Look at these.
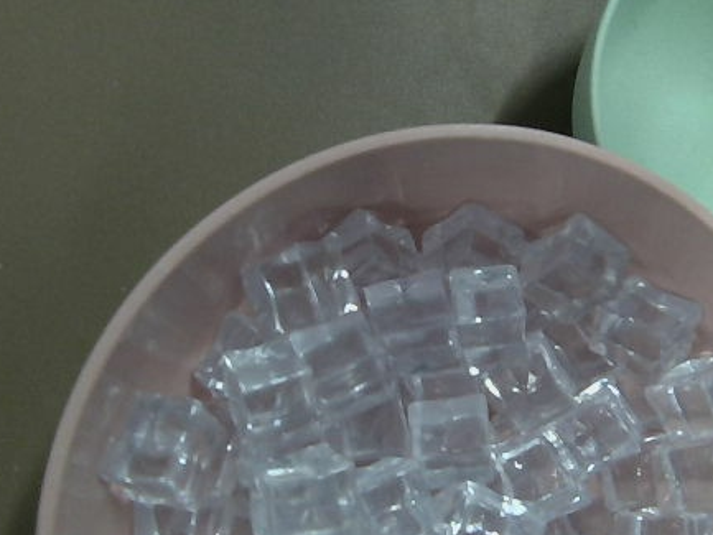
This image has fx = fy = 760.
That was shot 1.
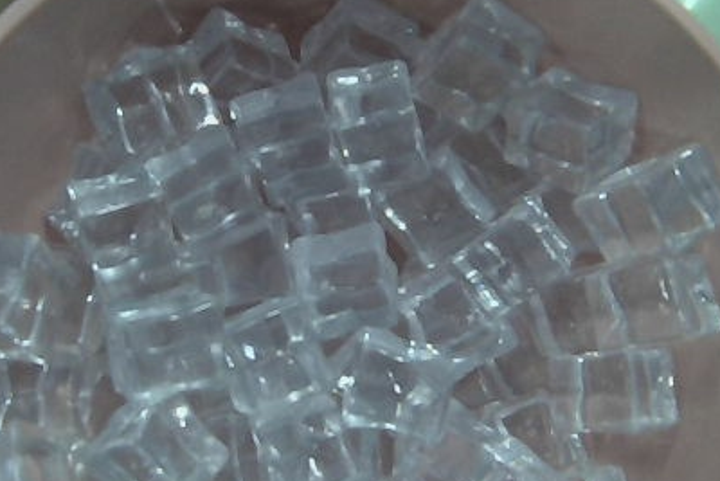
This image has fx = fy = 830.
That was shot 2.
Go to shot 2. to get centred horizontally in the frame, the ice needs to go left.
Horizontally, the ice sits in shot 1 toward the left.
